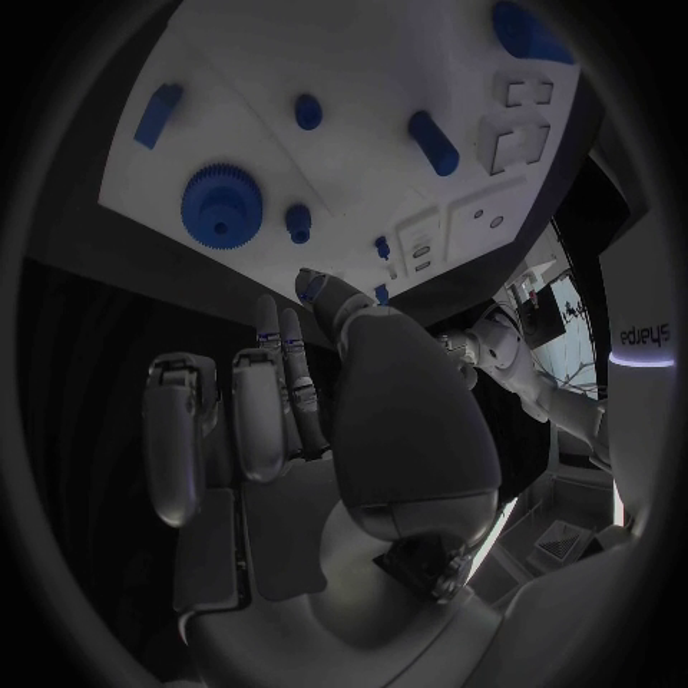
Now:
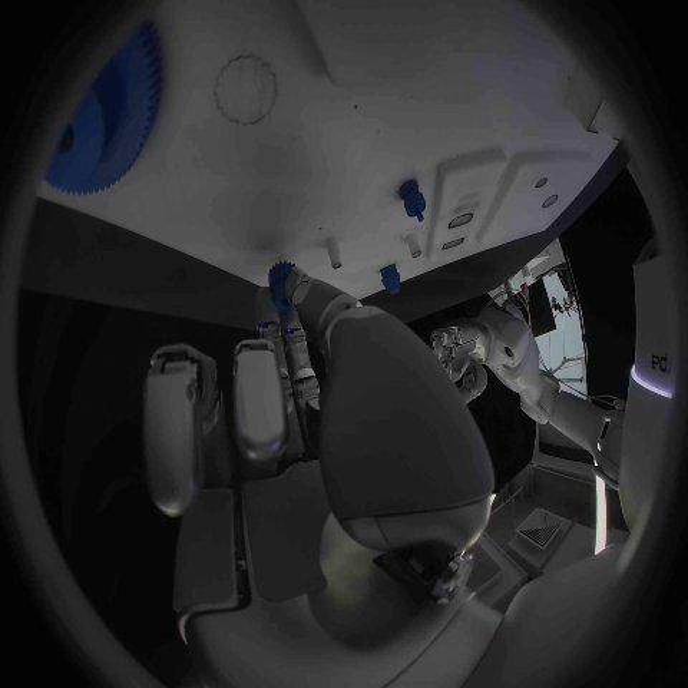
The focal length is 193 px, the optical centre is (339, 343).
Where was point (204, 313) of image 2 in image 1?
[254, 319]
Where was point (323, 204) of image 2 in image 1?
[331, 255]
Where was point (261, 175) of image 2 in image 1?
[300, 245]
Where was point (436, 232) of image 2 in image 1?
[406, 261]
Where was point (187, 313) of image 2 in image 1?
[243, 318]
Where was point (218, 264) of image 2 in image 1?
[271, 288]
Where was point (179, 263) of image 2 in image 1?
[249, 286]
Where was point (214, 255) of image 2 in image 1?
[270, 283]
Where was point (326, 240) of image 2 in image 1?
[334, 273]
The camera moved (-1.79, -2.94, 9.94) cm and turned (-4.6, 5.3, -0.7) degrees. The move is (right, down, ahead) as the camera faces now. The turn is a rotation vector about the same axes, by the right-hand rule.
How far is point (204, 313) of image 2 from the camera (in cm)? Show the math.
In image 1: (254, 319)
Lens distortion: too large to triangulate
Depth by eye ≈ 17.3 cm
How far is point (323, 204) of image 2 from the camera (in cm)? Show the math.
In image 1: (331, 255)
Lens distortion: too large to triangulate
Depth by eye ≈ 10.9 cm
